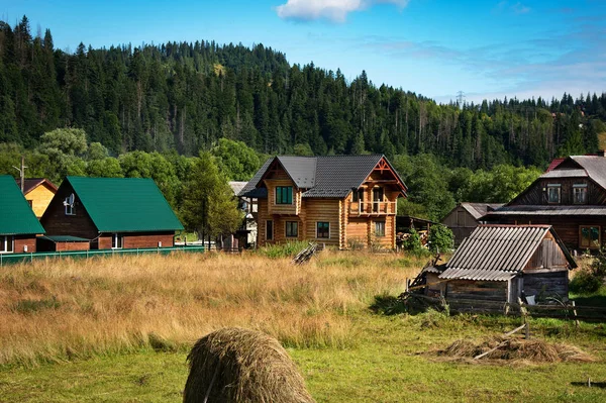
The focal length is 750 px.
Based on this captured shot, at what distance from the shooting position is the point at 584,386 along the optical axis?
15.7 m

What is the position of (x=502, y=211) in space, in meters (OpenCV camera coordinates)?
(13.87, 0.70, 52.09)

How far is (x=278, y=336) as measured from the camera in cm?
2073

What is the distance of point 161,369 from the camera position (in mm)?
17484

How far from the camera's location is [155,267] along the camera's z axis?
1464 inches

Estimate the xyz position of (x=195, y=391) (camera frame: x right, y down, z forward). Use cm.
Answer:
(-172, 303, 1195)

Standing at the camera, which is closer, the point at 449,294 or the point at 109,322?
the point at 109,322

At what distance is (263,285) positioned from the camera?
30.4 m

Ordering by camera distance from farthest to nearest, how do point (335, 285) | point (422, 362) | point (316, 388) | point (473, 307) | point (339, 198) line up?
point (339, 198) > point (335, 285) > point (473, 307) > point (422, 362) > point (316, 388)

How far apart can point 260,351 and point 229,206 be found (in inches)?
1827

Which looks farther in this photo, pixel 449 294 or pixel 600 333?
pixel 449 294

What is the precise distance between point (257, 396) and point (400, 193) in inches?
1848

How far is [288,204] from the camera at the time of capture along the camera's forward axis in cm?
5394

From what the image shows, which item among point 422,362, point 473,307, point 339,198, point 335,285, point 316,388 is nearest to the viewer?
point 316,388

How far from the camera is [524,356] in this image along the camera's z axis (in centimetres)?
1855

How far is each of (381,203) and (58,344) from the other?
38220 mm

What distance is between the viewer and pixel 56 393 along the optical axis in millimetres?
15344

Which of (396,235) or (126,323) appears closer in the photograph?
(126,323)

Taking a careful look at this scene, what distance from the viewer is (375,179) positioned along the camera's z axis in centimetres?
5553

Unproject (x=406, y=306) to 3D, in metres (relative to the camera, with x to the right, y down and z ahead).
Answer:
(3.72, 3.77, 26.91)

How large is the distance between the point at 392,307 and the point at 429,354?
23.7 ft

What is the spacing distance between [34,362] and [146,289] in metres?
11.7

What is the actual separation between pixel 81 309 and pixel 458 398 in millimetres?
13875
